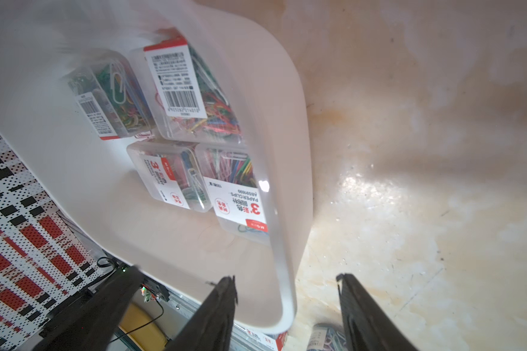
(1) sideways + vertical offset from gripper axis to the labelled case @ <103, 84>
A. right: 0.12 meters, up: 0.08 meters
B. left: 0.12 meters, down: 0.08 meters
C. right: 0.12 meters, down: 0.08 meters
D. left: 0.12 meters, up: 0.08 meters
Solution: D. left: 0.12 meters, up: 0.08 meters
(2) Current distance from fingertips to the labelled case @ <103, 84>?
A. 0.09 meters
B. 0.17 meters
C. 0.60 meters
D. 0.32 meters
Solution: B. 0.17 meters
